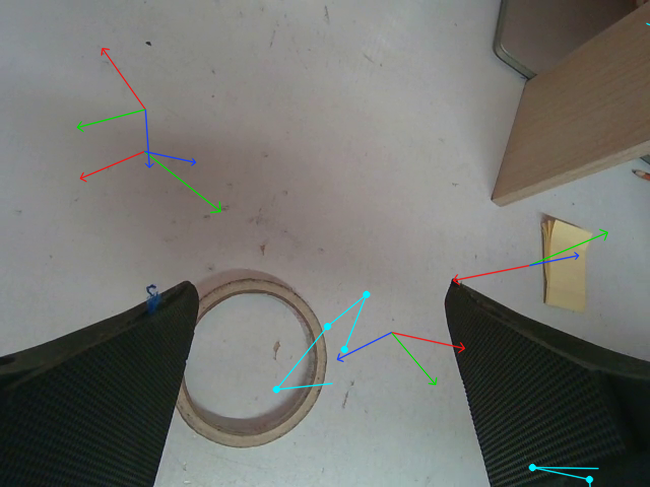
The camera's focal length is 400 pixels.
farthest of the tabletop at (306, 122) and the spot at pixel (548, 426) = tabletop at (306, 122)
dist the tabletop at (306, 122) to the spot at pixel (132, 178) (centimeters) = 12
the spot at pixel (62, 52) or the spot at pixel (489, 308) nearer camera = spot at pixel (489, 308)
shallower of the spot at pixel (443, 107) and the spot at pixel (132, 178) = spot at pixel (132, 178)
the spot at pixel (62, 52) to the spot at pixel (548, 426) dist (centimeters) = 29
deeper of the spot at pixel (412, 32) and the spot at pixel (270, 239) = spot at pixel (412, 32)
